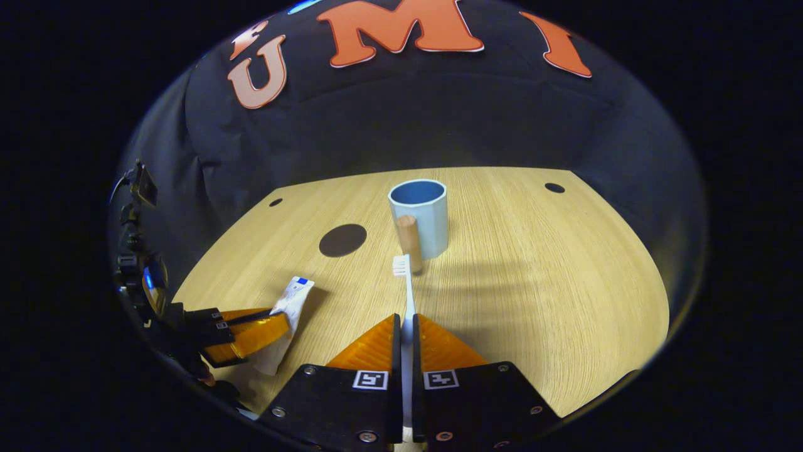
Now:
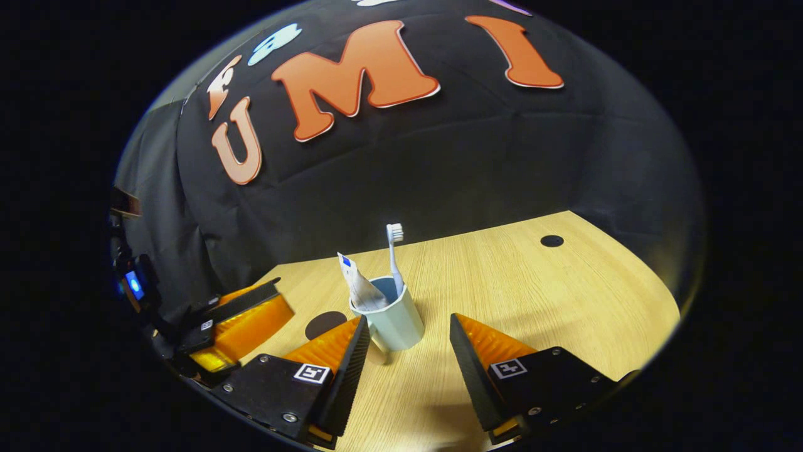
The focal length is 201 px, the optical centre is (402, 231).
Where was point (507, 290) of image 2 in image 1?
[519, 216]
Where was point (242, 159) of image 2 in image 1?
[261, 86]
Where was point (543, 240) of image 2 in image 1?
[547, 185]
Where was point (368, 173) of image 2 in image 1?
[398, 100]
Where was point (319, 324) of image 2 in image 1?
[336, 237]
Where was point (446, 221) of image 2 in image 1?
[461, 155]
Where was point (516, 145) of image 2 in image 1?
[537, 106]
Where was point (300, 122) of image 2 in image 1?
[339, 51]
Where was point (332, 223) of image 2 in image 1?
[348, 144]
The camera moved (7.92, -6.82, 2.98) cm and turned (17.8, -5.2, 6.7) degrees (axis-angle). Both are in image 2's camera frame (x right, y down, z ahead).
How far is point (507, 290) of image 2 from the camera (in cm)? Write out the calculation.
In image 1: (519, 216)
Lens distortion: too large to triangulate
Estimated depth ≈ 28.1 cm
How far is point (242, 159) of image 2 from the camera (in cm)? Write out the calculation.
In image 1: (261, 86)
Lens distortion: too large to triangulate
Estimated depth ≈ 47.1 cm
